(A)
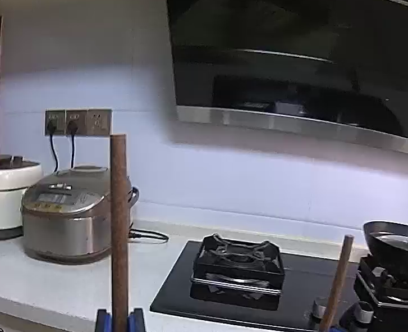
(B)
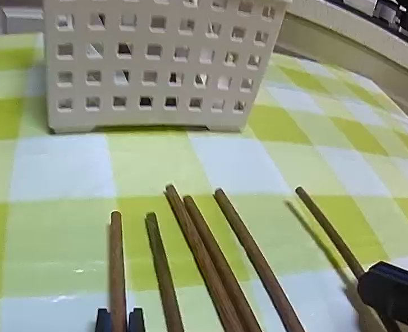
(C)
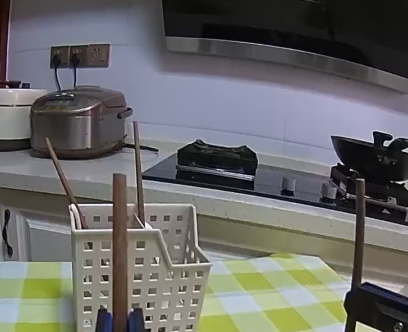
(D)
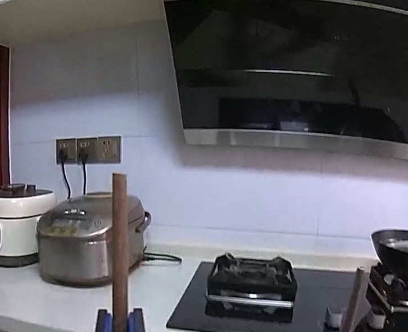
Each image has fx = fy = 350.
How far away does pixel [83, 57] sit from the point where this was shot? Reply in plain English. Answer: In this image, the depth of pixel [83, 57] is roughly 119.2 cm.
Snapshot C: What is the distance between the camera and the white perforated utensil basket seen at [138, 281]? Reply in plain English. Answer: The camera sees the white perforated utensil basket seen at [138, 281] at a depth of 32.9 cm.
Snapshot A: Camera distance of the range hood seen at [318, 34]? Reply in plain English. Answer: Seen from the camera, the range hood seen at [318, 34] lies at a depth of 82.0 cm.
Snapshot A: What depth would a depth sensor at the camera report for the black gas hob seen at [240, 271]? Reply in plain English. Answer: In camera coordinates, the black gas hob seen at [240, 271] has a depth of 76.4 cm.
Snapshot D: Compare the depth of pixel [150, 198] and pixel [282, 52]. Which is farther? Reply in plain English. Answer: Between pixel [150, 198] and pixel [282, 52], the more distant from the lens is pixel [150, 198].
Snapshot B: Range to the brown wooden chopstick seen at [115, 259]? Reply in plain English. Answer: Measured from the camera, the brown wooden chopstick seen at [115, 259] is 14.6 cm away.
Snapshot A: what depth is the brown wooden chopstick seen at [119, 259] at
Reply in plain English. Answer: The estimated depth of the brown wooden chopstick seen at [119, 259] from the camera is 11.6 cm.
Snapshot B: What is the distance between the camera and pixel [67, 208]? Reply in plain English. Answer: The depth of pixel [67, 208] is 16.4 cm.
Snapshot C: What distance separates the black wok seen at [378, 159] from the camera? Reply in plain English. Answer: The picture puts the black wok seen at [378, 159] at a depth of 83.6 cm.
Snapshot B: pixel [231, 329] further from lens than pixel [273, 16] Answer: Nope.
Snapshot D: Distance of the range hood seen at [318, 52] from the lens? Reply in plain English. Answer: The range hood seen at [318, 52] appears at a camera distance of 85.9 cm.
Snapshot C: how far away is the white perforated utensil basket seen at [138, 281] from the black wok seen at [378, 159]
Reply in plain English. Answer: As the crow flies, the black wok seen at [378, 159] to the white perforated utensil basket seen at [138, 281] is 74.8 cm.
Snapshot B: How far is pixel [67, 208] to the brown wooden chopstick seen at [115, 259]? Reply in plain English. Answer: Taking depth into account, pixel [67, 208] and the brown wooden chopstick seen at [115, 259] are 4.0 cm apart.
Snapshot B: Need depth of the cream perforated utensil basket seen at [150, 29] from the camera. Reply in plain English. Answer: Relative to the camera, the cream perforated utensil basket seen at [150, 29] sits at a depth of 18.6 cm.
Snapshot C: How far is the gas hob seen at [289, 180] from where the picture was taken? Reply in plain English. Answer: The distance between the lens and the gas hob seen at [289, 180] is 78.3 cm.
